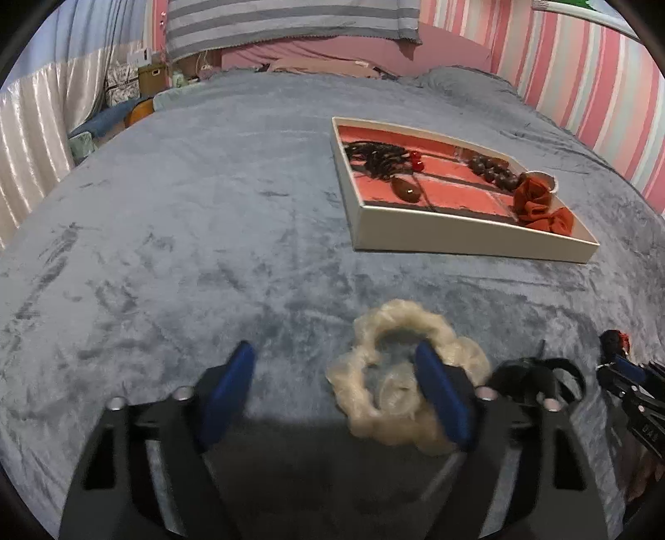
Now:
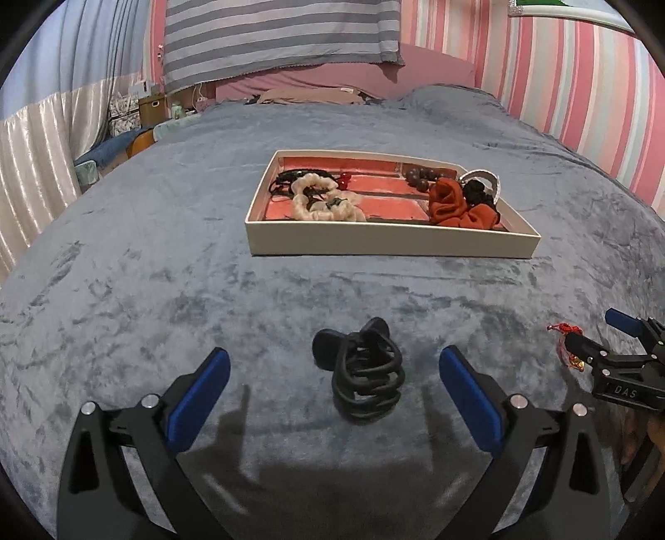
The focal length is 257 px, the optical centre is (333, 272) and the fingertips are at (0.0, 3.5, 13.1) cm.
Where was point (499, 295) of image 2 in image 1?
[580, 303]
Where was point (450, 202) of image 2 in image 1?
[543, 203]
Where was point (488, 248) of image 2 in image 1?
[566, 253]
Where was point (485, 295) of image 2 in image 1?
[572, 302]
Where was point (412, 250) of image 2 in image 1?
[514, 252]
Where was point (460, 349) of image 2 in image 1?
[571, 359]
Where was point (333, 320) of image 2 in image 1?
[477, 339]
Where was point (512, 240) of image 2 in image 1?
[583, 247]
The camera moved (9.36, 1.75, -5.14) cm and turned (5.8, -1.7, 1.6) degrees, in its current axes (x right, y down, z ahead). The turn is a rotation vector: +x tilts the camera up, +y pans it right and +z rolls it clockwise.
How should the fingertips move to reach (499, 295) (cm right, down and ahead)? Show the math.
Match in image 1: (580, 303)
Lens distortion: too large to triangulate
Depth by eye: about 20.2 cm
Right of the camera: about 15.4 cm
Down from the camera: about 2.2 cm
From the fingertips = (right, down, depth) - fingertips = (15.4, 2.2, 20.2) - (0.0, 3.5, 13.1) = (15.4, -1.3, 7.1) cm
Between the fingers? no
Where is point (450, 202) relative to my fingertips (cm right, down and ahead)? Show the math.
Match in image 1: (543, 203)
Lens distortion: too large to triangulate
Depth by eye: about 25.3 cm
Right of the camera: about 12.9 cm
Down from the camera: about -7.7 cm
From the fingertips = (right, down, depth) - fingertips = (12.9, -7.7, 25.3) - (0.0, 3.5, 13.1) = (12.9, -11.2, 12.2) cm
Between the fingers? no
